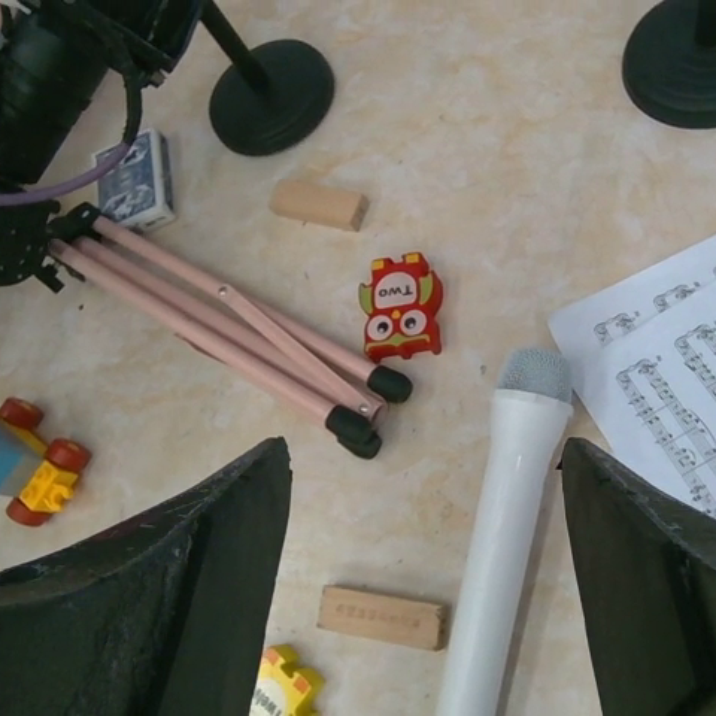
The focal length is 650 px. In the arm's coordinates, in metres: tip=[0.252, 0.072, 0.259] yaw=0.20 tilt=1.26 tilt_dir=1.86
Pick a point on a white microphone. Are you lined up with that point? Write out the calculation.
White microphone: pixel (509, 491)
Where the gripper would land if lowered vertically: (550, 551)
Offset right in the image: about -0.017 m
Offset up in the image: about 0.030 m
Image right, in the arm's axes = (cos(yaw), sin(yaw)) = (cos(0.20), sin(0.20)) = (0.980, 0.199)
Image up, in the arm's axes = (-sin(yaw), cos(yaw)) = (-0.199, 0.980)
Move = offset right * image right + offset up * image up = -0.017 * (0.980, 0.199) + 0.030 * (-0.199, 0.980) = (-0.023, 0.026) m
Goal = tip + move = (0.252, 0.072) + (-0.023, 0.026) = (0.229, 0.098) m
Length of the move = sqrt((-0.023)^2 + 0.026^2) = 0.035 m
Lined up (within 0.02 m)? 0.035 >= 0.02, so no
